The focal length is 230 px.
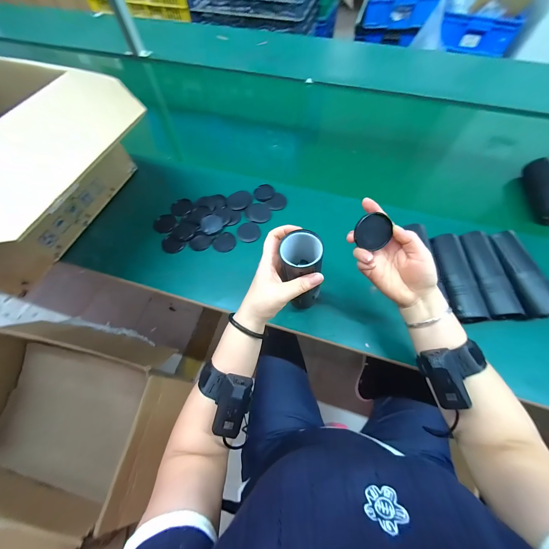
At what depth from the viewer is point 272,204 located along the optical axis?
544 millimetres

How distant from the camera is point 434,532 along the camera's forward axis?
185mm

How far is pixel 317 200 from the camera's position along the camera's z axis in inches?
21.13

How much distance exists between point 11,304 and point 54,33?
4.306ft

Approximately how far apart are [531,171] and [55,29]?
1.923m

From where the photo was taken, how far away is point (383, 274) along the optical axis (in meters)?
0.321

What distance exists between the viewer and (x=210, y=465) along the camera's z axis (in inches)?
10.82

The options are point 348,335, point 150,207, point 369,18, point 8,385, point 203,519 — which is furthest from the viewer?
point 369,18

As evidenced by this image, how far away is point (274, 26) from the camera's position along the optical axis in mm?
1269

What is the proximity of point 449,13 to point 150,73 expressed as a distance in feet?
5.480

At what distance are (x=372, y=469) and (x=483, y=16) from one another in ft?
7.250

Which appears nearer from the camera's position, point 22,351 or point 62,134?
point 62,134

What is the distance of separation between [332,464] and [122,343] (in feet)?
2.915

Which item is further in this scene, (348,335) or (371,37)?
(371,37)

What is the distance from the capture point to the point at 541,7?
122.5cm

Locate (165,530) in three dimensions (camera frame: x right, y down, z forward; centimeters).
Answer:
(-9.4, 22.1, 19.9)

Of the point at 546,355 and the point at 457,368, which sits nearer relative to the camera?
the point at 457,368

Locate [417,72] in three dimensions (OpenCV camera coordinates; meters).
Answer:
(0.717, -1.010, 1.157)

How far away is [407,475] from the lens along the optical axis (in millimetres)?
232

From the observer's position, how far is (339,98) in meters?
0.880

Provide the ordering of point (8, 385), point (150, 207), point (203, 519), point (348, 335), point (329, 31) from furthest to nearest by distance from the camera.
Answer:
1. point (329, 31)
2. point (8, 385)
3. point (150, 207)
4. point (348, 335)
5. point (203, 519)

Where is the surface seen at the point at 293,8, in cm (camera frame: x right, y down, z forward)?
(9.8, -138.2, 120.4)

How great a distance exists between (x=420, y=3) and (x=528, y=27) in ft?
2.032
